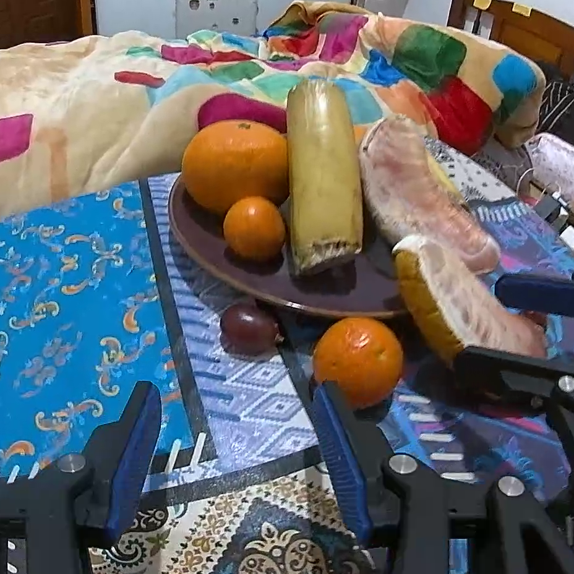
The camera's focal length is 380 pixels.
Operator: If rows were numbered upward starting from the bottom edge, which of the small fruit at pixel (x=253, y=223) or the orange at pixel (x=359, y=354) would be in a higher-numbered row?
Robot: the small fruit
Operator: If the image were rotated 180 degrees in its own plane, which side of the orange at pixel (x=359, y=354) would the small fruit at pixel (x=253, y=223) be on, left or right?
Robot: right
Operator: Suppose the picture is mirrored top-to-bottom. Is the orange at pixel (x=359, y=354) then to the left or right of the small fruit at pixel (x=253, y=223)?
Robot: right
